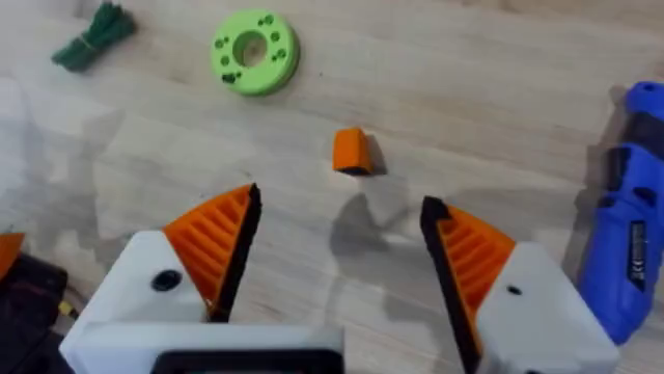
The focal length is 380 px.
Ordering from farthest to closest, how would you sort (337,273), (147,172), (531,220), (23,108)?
(23,108), (147,172), (337,273), (531,220)

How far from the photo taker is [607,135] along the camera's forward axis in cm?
32.0

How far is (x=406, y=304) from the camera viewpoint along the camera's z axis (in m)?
0.348

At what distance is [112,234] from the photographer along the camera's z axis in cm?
42.1

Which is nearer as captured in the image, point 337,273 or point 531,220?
point 531,220

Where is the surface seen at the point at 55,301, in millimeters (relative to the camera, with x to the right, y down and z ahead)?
(-305, 131, 410)

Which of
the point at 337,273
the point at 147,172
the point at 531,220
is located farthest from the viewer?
the point at 147,172

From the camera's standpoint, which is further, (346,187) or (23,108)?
(23,108)

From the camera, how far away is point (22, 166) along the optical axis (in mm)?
453

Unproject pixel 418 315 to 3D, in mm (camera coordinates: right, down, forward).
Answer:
(74, 122, 345)

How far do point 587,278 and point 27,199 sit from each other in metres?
0.584

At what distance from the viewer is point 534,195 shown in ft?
1.082

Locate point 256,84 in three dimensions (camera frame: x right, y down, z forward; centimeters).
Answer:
(-7.8, -9.4, 37.1)

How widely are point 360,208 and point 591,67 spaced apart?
0.236 m

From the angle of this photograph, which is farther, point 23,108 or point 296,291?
point 23,108

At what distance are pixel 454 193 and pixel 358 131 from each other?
109 mm

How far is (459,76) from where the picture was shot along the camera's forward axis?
0.350 metres

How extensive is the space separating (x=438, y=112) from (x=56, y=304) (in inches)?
17.62

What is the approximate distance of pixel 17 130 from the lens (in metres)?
0.457

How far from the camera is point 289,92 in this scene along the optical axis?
1.261ft

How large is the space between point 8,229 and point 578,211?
0.613 m

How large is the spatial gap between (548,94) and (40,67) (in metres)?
0.557

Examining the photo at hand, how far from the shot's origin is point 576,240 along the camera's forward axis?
32.1 centimetres
